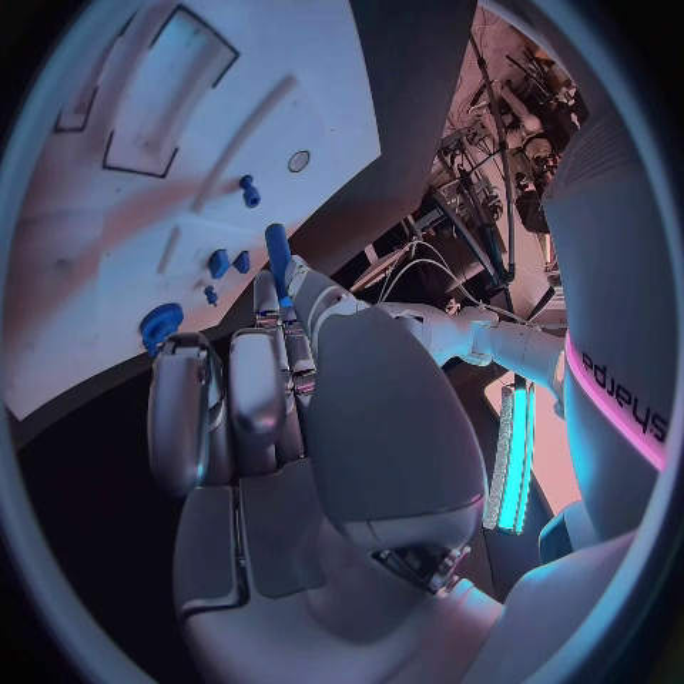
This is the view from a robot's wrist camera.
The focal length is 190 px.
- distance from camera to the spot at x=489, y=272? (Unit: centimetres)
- 50.8 cm
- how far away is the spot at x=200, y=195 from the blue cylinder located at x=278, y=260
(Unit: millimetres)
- 80 mm
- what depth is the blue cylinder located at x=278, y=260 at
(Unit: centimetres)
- 13.2 cm
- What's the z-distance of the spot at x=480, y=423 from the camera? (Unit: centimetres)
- 191.7 cm
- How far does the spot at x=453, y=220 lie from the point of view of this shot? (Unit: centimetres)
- 49.5 cm
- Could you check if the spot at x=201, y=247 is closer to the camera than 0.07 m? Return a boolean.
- false
